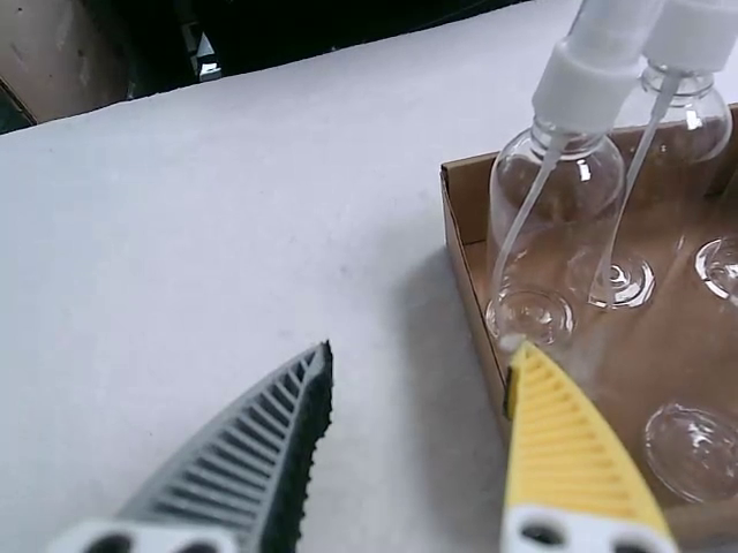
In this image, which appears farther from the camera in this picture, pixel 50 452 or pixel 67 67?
pixel 67 67

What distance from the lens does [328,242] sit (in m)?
0.283

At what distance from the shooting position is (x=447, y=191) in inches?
9.52

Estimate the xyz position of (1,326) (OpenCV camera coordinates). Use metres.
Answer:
(-0.196, 0.026, 0.278)

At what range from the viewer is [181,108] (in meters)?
0.394

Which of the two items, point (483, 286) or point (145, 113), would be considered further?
point (145, 113)

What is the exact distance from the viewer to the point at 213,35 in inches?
21.33

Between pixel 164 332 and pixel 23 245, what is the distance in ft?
0.435

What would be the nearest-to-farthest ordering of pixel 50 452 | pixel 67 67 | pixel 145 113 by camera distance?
pixel 50 452
pixel 145 113
pixel 67 67

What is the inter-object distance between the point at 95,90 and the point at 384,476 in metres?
1.182

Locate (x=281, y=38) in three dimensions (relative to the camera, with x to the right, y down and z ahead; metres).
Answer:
(-0.090, -0.247, 0.539)

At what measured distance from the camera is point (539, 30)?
39.0 centimetres

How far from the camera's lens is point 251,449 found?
0.097m

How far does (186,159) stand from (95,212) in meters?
0.067

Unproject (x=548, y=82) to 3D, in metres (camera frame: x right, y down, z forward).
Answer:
(0.053, -0.058, 0.154)

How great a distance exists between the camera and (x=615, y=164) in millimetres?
170

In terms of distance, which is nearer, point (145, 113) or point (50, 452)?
point (50, 452)

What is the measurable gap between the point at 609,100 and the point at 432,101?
0.218 m

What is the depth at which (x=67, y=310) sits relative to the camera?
0.278 m

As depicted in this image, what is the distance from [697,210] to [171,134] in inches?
13.06

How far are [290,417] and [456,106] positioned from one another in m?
0.289

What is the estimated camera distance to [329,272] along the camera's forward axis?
26.8cm

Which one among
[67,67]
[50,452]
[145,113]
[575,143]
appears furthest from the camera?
[67,67]
